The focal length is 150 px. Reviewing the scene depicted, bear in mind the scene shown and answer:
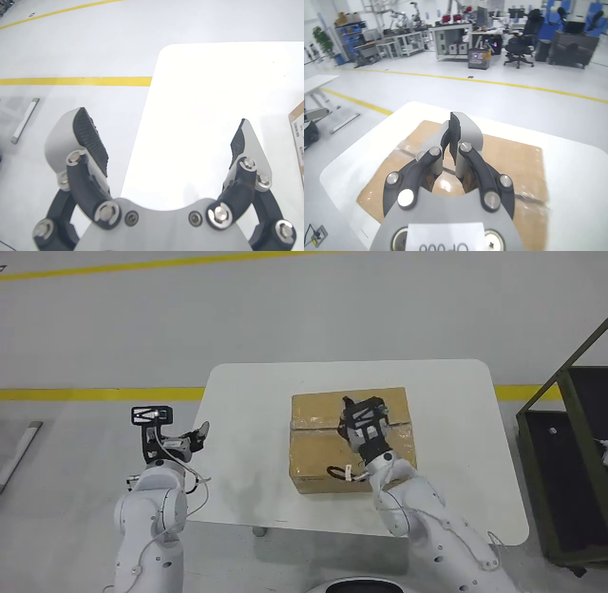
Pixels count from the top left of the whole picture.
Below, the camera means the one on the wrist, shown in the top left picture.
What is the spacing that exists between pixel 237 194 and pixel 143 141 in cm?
35.3

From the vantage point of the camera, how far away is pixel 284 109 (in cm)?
33.9

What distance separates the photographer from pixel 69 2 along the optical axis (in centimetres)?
228.0

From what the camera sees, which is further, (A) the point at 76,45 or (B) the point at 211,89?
(A) the point at 76,45

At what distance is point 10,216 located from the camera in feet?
3.75

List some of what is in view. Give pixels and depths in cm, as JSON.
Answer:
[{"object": "bare table", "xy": [205, 87], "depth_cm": 42.5}]

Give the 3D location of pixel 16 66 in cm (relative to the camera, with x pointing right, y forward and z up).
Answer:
(-177.0, 193.6, 76.0)

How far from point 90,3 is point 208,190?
9.254 ft

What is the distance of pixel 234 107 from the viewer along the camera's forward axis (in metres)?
0.38

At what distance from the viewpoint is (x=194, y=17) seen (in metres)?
1.41

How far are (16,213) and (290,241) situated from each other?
162.1cm

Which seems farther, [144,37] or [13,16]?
[13,16]

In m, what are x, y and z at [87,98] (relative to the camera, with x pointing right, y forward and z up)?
(-0.584, 1.384, 0.243)

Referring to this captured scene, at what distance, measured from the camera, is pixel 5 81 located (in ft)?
6.15

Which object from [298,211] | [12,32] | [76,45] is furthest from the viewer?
[12,32]

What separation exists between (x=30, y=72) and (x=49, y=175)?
4.483 ft

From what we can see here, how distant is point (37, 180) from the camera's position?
1.20m

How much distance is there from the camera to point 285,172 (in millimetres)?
296
